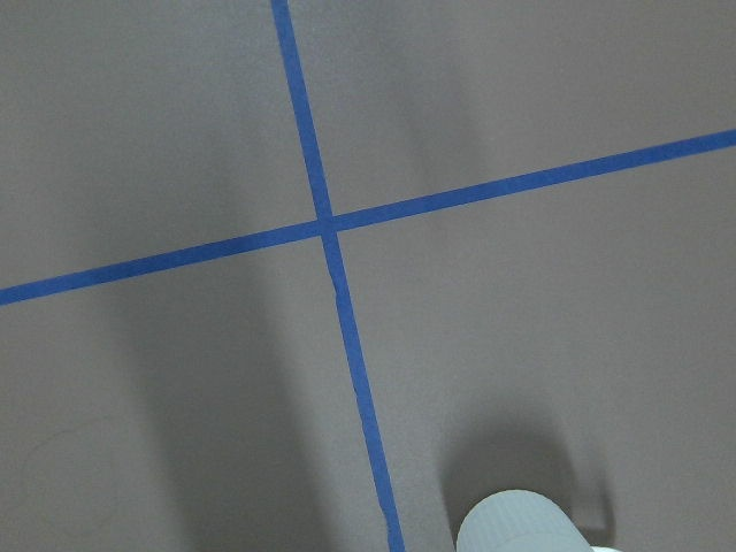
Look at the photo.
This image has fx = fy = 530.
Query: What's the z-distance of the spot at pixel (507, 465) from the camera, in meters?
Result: It's 0.347 meters away.
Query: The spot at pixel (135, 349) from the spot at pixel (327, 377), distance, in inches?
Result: It's about 4.9 inches.
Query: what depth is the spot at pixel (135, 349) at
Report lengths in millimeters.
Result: Roughly 340 millimeters from the viewpoint.
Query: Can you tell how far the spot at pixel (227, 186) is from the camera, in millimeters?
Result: Estimated at 333 millimeters.
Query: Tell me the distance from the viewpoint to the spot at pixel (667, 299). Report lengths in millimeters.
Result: The depth is 340 millimeters.
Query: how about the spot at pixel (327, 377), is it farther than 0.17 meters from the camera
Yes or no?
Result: yes
